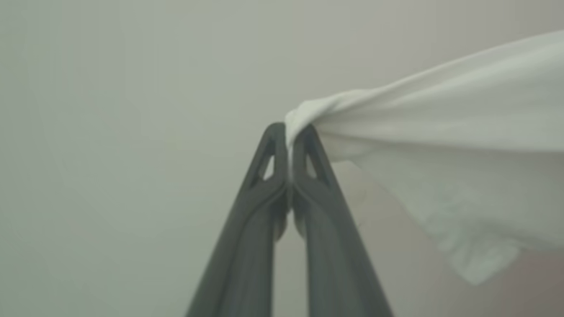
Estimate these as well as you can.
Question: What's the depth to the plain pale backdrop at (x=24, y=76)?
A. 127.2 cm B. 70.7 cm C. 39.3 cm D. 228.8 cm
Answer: C

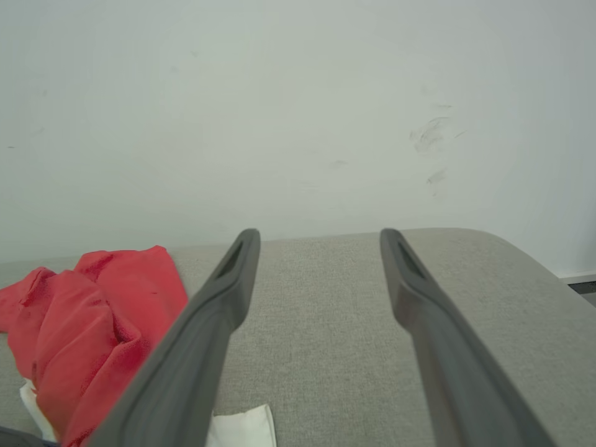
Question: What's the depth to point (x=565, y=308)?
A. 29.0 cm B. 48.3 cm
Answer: A

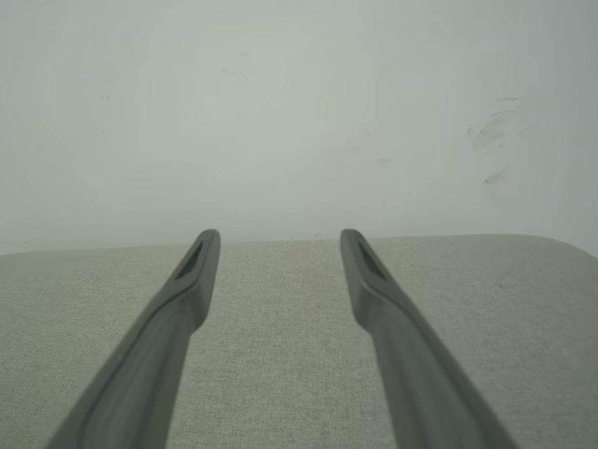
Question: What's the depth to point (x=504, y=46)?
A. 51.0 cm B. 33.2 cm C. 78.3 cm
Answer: A

